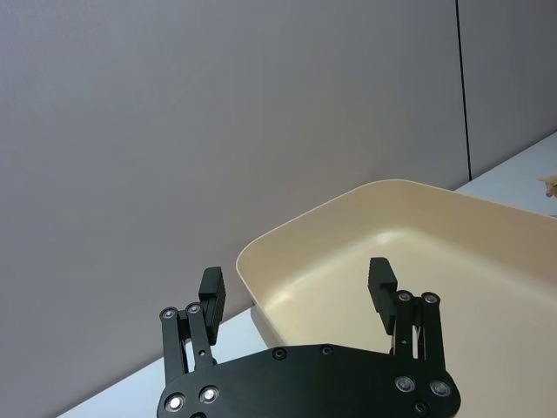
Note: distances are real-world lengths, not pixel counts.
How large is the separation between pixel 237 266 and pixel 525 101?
1.758ft

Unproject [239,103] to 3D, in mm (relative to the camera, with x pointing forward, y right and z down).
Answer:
(345, -41, -102)

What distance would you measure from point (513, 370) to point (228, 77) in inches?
13.74

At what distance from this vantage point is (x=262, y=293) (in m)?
0.388

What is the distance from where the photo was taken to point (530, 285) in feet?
1.040

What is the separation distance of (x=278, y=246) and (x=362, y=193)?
0.129 metres

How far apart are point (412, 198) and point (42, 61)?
392 millimetres

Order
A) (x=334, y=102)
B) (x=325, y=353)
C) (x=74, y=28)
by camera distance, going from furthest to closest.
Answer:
(x=334, y=102), (x=74, y=28), (x=325, y=353)

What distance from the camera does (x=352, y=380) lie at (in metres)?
0.112

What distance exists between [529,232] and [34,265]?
444 mm

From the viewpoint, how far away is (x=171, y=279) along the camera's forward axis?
365 millimetres

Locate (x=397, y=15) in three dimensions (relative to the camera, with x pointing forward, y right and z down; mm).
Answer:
(400, 138, -222)

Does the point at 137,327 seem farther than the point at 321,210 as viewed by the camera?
No

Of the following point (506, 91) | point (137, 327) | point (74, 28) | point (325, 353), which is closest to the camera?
point (325, 353)

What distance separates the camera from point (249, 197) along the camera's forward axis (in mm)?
380

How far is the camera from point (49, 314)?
319 millimetres

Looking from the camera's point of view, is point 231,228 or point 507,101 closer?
point 231,228

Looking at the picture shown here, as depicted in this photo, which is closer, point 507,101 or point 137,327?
point 137,327

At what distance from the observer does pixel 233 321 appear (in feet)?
1.342

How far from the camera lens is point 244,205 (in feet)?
1.246

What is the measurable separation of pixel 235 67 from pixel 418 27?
0.244 metres

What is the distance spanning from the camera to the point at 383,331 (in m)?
0.327

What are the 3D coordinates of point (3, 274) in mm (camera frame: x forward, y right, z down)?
(293, -239, 61)
